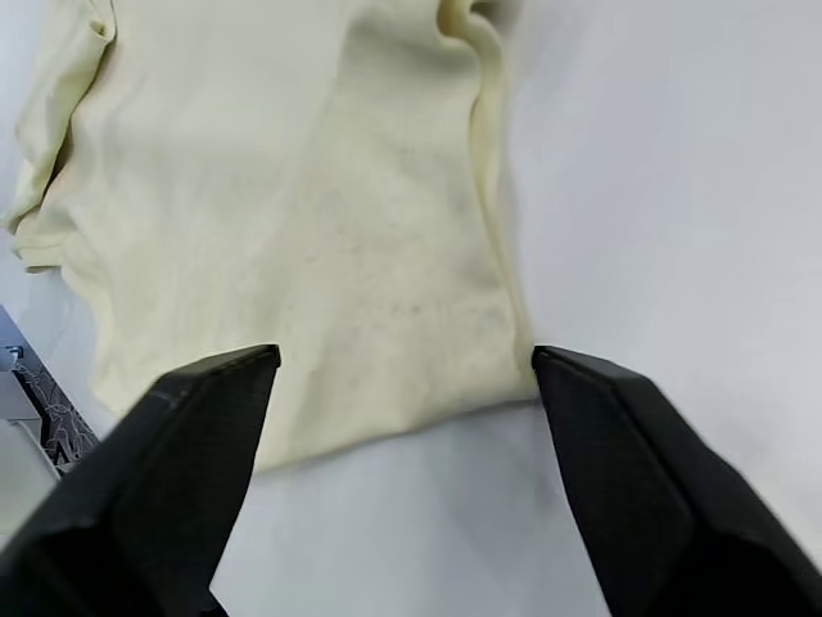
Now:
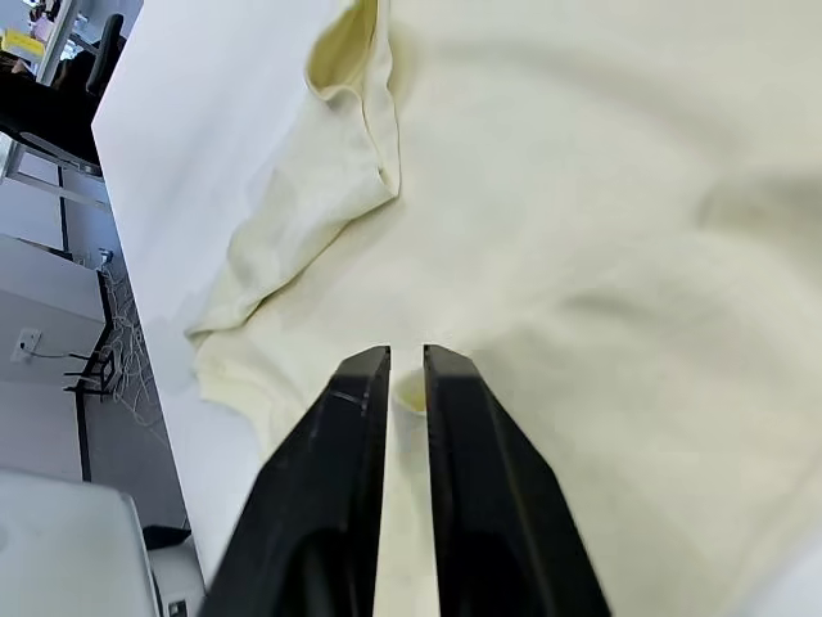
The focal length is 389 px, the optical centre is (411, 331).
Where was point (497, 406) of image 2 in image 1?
on the gripper
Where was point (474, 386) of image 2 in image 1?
on the gripper
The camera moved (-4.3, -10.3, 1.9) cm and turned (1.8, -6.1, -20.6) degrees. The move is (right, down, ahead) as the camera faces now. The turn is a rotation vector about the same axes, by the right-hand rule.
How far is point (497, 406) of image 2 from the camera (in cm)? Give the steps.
Same point in image 1: it moves with the camera, so can't triangulate
Depth by eye ≈ 7.0 cm
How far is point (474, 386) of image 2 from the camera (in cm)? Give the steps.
Same point in image 1: it moves with the camera, so can't triangulate
Depth by eye ≈ 7.3 cm
